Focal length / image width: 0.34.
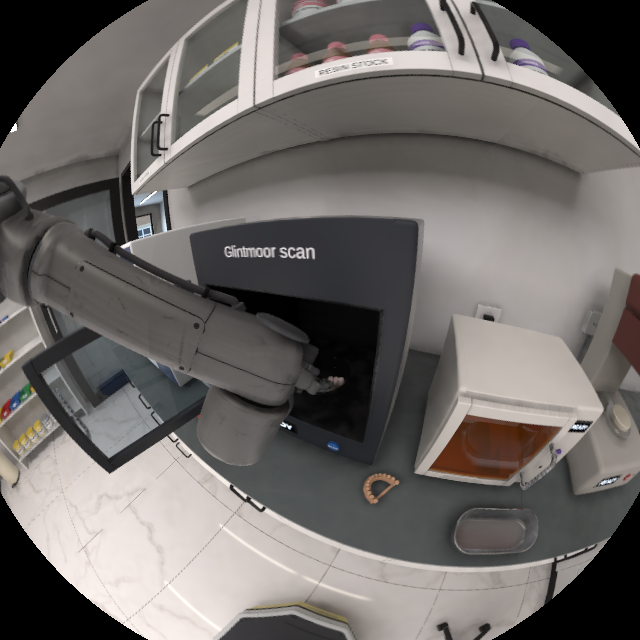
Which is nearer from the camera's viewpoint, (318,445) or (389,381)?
(389,381)

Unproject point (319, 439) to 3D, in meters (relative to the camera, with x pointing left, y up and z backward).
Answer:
(0.001, -0.228, -0.375)

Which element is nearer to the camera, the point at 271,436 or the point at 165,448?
the point at 271,436

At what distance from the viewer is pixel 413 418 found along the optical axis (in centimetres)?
44.9

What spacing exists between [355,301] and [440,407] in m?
0.24

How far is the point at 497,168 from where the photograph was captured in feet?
1.10

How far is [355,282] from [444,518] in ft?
1.40

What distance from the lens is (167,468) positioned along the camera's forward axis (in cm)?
98.3

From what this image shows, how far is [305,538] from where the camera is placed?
2.328ft

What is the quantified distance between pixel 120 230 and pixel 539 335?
9.068 ft

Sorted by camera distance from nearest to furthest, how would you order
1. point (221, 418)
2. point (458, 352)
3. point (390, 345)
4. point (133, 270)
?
point (133, 270) < point (221, 418) < point (390, 345) < point (458, 352)

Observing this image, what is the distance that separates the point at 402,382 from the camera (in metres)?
0.56

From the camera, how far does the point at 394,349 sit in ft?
0.72

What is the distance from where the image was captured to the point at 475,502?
0.760ft

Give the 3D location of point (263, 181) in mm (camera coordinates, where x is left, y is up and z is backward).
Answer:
(206, 504, -669)

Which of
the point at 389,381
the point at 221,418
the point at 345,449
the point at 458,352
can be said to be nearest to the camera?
the point at 221,418

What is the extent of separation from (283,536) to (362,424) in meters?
1.02

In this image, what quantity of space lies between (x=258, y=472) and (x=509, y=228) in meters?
0.83

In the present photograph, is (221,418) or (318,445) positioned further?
(318,445)

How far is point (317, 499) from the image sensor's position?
0.983ft

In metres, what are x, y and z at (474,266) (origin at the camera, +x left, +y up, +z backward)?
(-0.430, 0.149, -0.492)

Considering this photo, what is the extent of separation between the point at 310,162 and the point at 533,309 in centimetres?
82.8

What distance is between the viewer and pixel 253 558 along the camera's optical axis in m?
0.58
